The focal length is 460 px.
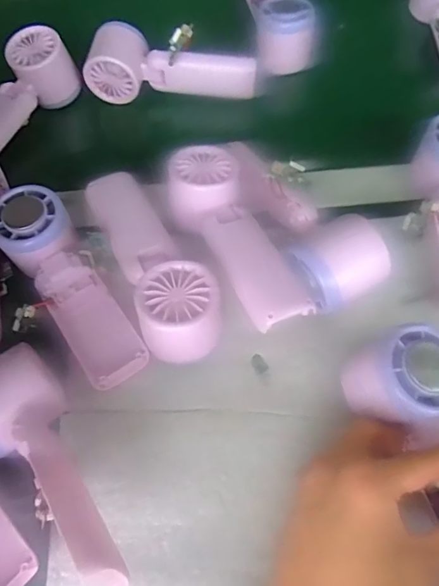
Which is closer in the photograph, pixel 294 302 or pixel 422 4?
pixel 294 302

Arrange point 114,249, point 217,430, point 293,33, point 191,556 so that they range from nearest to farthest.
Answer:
point 191,556 → point 217,430 → point 114,249 → point 293,33

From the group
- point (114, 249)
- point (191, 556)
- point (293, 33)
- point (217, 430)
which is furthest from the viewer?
point (293, 33)

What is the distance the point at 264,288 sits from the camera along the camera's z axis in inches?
12.02

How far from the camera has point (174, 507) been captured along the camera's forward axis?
0.943ft

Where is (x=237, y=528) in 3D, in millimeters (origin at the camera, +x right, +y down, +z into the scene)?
(11, 144, 282)

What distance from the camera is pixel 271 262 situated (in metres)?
0.312

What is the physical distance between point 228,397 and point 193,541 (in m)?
0.090

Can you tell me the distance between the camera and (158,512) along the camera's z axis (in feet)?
0.937

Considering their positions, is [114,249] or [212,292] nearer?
[212,292]

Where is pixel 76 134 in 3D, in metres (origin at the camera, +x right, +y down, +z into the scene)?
(-0.156, -0.173, 0.503)

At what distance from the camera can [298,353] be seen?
0.335 m

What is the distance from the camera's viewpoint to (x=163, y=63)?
0.441 m

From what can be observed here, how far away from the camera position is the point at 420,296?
349mm

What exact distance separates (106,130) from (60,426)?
336mm

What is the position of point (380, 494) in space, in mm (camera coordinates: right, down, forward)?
(78, 97, 222)

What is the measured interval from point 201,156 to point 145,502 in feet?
0.821

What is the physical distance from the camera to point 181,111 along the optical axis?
19.61 inches

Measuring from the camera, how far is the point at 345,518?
0.729 ft

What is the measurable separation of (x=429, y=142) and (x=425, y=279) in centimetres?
11.3

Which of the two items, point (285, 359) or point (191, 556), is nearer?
point (191, 556)

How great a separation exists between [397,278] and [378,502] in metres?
0.189

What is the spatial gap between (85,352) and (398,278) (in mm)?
242
